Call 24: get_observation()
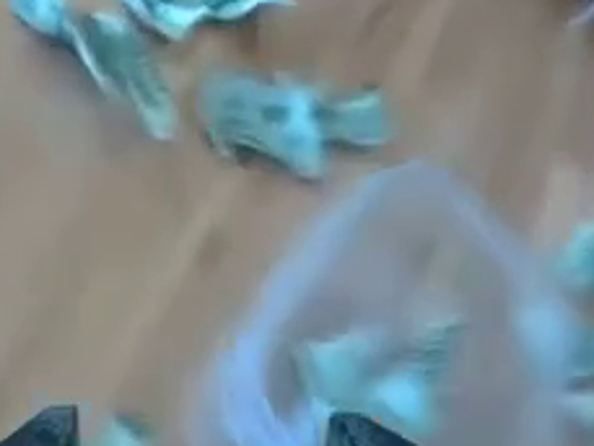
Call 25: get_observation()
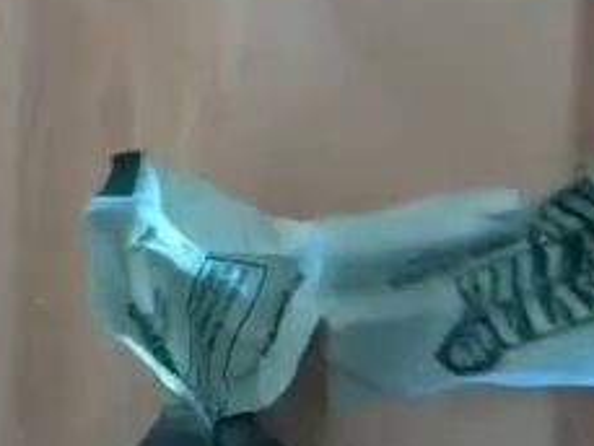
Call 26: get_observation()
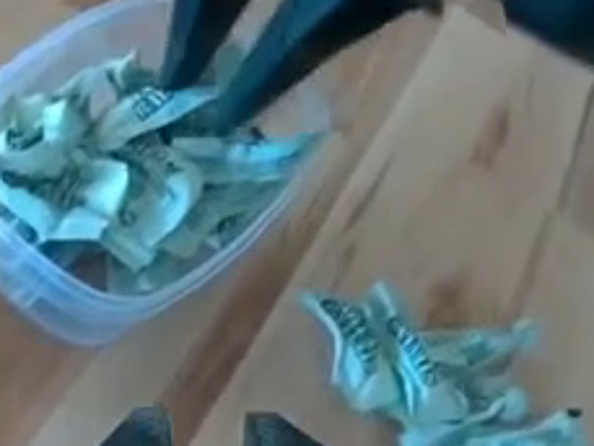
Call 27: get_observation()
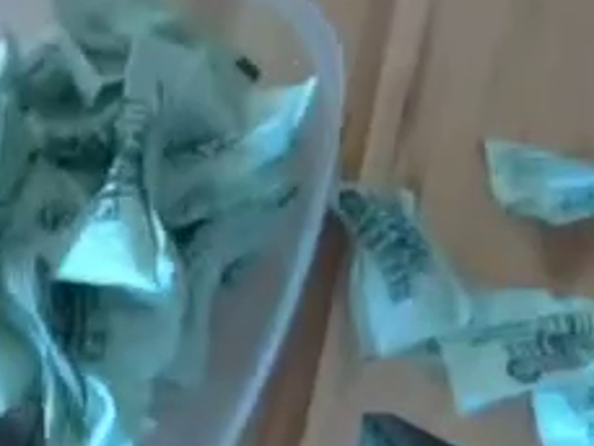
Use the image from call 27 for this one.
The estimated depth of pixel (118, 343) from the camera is 17.7 cm.
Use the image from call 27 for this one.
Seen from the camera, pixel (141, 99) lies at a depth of 18.2 cm.
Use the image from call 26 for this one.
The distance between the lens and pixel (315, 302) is 32.4 cm.
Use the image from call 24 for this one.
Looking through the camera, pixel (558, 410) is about 36.7 cm away.
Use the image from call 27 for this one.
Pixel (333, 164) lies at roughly 23.6 cm from the camera.
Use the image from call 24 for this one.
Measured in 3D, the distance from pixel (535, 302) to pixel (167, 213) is 18.9 cm.
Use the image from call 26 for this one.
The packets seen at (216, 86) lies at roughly 30.3 cm from the camera.
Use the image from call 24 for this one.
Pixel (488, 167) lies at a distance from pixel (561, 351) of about 9.6 cm.
